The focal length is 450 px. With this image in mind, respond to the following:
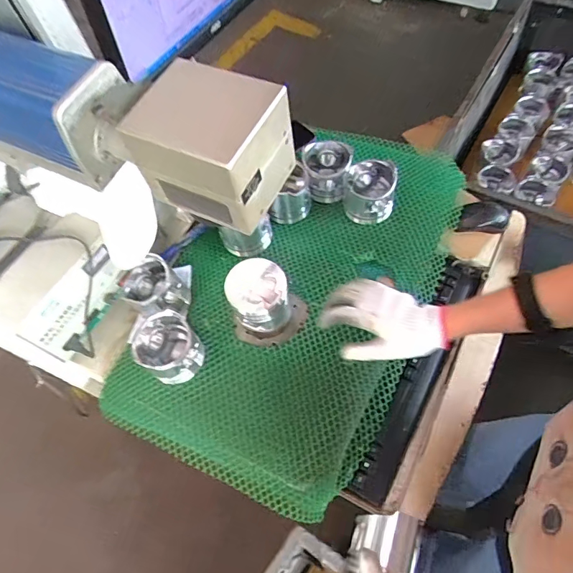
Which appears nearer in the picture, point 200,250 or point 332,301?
point 332,301

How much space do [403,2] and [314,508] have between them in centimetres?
232.6

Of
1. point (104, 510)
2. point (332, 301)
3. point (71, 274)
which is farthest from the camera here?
point (104, 510)

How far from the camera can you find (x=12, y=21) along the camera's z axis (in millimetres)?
507

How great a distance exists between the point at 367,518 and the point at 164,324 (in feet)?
1.301

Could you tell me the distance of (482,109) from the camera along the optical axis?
3.855 ft

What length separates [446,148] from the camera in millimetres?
1018

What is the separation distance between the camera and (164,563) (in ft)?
4.160

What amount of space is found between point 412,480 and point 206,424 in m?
0.319

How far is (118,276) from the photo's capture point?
0.781 m

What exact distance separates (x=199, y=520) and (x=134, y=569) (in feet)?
0.700

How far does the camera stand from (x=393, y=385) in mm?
684

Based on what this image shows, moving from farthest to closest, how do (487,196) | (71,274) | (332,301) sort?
(487,196) → (71,274) → (332,301)

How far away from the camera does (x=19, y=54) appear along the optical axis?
45.4 cm

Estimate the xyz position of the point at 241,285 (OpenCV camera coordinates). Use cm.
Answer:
(-6.6, -0.2, 65.4)

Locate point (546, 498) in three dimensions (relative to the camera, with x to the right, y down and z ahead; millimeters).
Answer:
(185, 151, 319)

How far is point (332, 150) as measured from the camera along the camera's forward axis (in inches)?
32.51

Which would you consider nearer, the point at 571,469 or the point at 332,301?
the point at 571,469

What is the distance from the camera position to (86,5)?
552 mm

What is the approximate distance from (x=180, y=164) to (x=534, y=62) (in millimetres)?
1267

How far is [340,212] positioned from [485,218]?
0.879 ft

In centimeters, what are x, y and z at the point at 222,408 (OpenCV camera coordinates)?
(-9.8, 18.7, 68.3)
